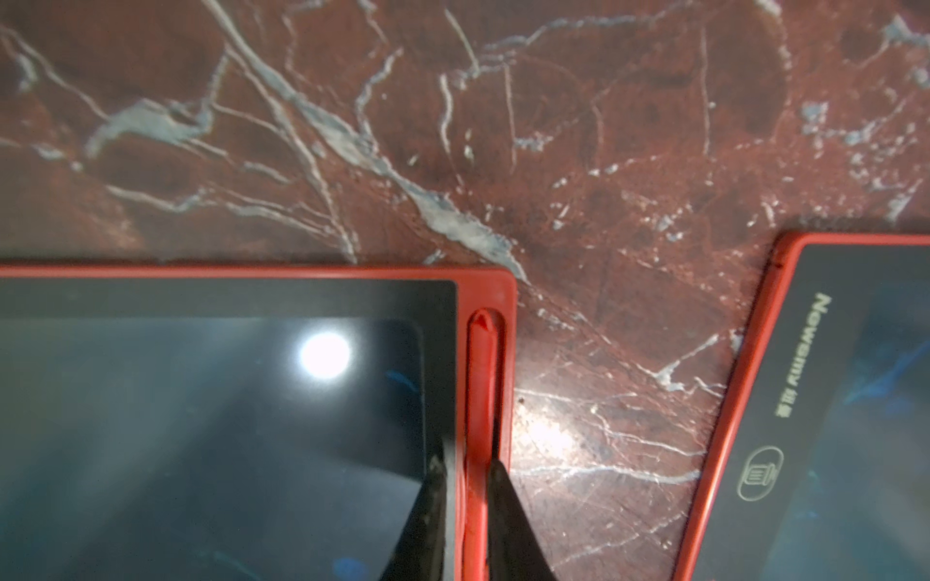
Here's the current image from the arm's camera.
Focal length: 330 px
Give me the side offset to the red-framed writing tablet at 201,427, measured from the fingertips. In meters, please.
0.07 meters to the left, roughly.
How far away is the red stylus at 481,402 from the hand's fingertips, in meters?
roughly 0.02 meters
